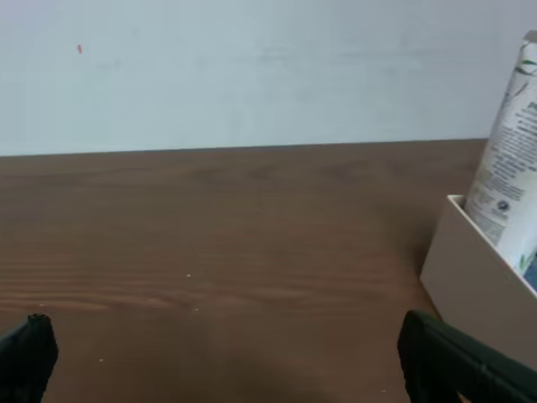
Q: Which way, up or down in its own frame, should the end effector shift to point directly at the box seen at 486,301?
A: You'd move down.
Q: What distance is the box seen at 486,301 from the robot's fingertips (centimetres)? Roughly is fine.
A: Something like 23 centimetres.
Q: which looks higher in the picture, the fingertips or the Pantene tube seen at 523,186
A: In the picture, the Pantene tube seen at 523,186 appears higher than the fingertips.
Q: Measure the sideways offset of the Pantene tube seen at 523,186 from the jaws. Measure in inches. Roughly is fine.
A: Probably 8 inches to the right.
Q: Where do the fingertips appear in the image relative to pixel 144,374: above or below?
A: The fingertips appear above pixel 144,374 in the image.
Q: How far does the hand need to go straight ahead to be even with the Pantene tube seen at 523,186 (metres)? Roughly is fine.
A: Looks like 0.14 metres.
